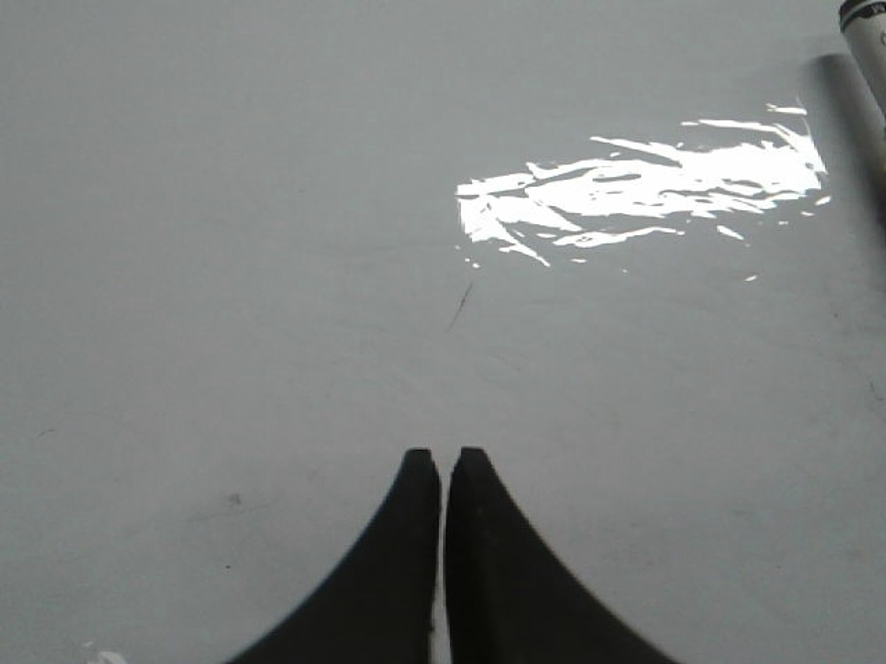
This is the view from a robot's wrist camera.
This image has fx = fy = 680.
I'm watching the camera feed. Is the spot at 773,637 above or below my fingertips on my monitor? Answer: below
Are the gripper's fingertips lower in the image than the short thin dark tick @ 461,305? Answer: yes
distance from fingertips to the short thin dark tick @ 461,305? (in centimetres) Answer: 9.8
